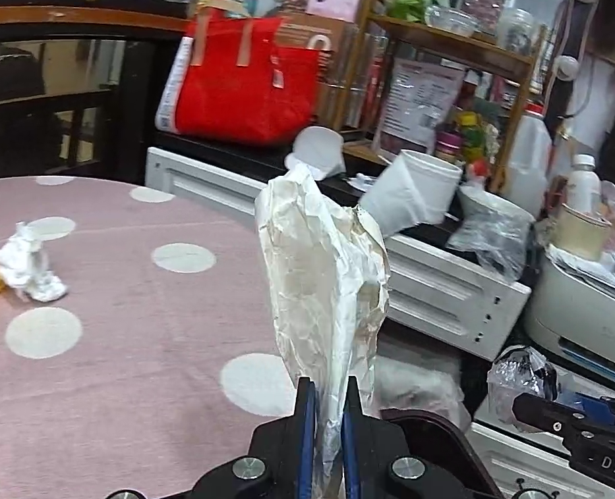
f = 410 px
**What is the depth value of the spot at pixel <23, 424>? Round it.**
20 cm

**Looking at this photo, is the spot at pixel <513, 12> farther from the camera than the spot at pixel <552, 118>?**
nope

**Would you say the spot at pixel <204, 423> lies more than 50 cm from where the camera is?**
nope

**In the actual world, the spot at pixel <23, 424> is how far from the spot at pixel <186, 338>? Round it.**
16 cm

**Find out if the spot at pixel <186, 338> is farther than 23 cm from the camera**
yep

